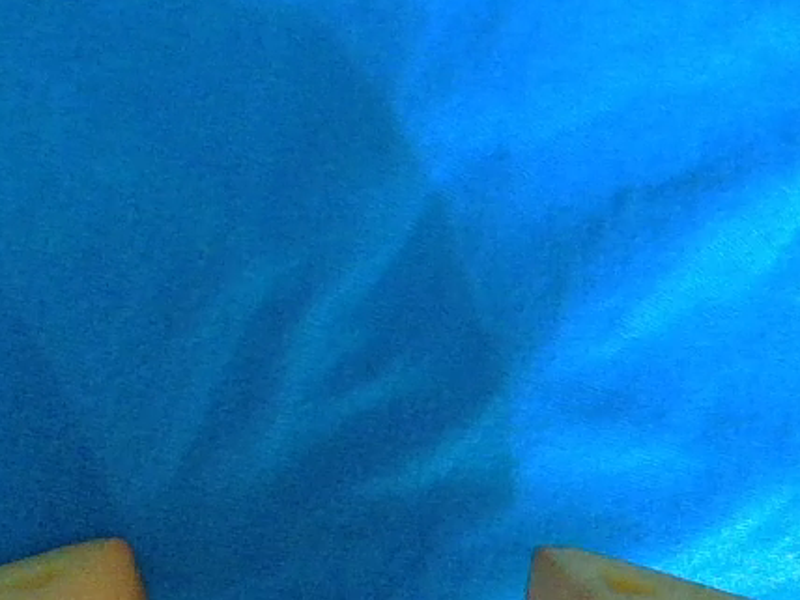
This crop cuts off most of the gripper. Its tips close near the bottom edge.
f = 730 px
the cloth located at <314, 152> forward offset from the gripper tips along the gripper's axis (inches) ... 1.0
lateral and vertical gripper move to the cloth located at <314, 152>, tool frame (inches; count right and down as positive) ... (-0.1, -1.9)
